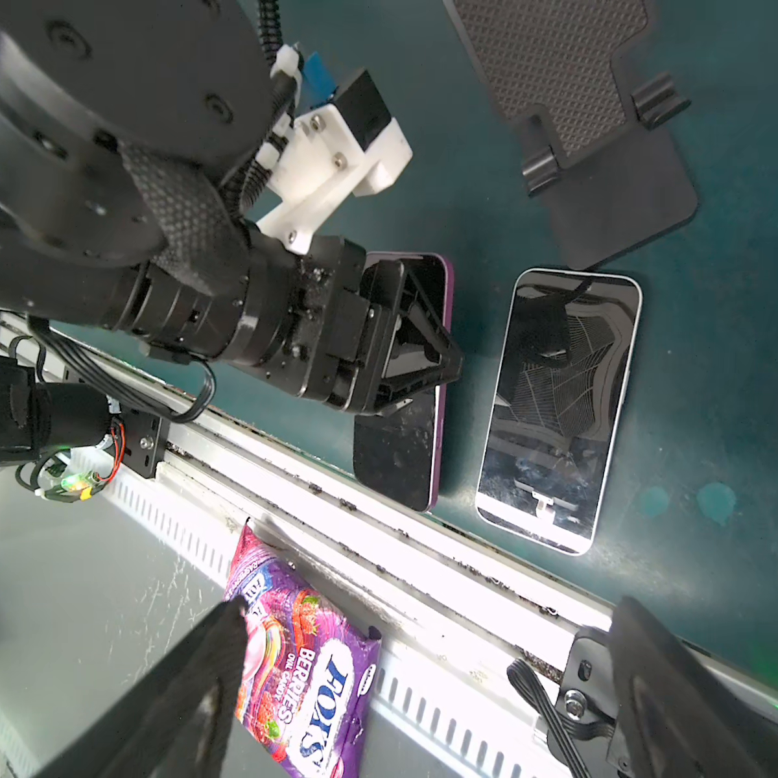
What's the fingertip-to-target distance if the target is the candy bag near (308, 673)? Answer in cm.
About 27.6cm from the candy bag near (308, 673).
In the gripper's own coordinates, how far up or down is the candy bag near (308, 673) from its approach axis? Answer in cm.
Move 23.1cm down.
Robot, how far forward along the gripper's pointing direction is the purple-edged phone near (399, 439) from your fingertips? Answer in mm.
179mm more.
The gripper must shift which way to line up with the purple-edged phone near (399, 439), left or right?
My answer: left.
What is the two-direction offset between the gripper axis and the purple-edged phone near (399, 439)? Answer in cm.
The gripper should go 1.6cm left and 7.9cm down.
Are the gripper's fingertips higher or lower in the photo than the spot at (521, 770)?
The gripper's fingertips are higher in the photo.
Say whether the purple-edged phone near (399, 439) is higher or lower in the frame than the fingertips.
In the frame, the purple-edged phone near (399, 439) appears higher than the fingertips.
